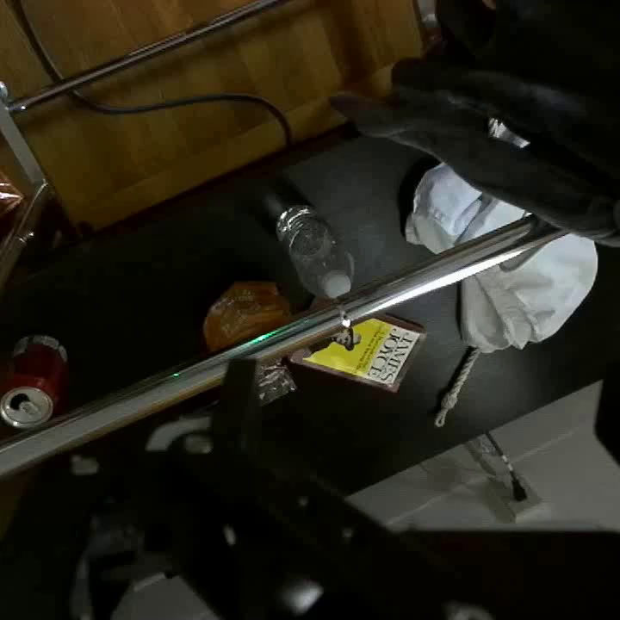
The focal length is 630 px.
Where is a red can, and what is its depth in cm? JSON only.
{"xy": [35, 380], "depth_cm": 70.0}
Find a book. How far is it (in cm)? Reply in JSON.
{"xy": [368, 349], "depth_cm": 90.3}
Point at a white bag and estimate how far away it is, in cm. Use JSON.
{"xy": [527, 294], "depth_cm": 85.4}
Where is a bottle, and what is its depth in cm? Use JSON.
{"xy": [316, 251], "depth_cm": 71.5}
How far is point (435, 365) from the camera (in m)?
0.959
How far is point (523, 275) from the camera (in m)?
0.840
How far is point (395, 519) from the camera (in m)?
1.494
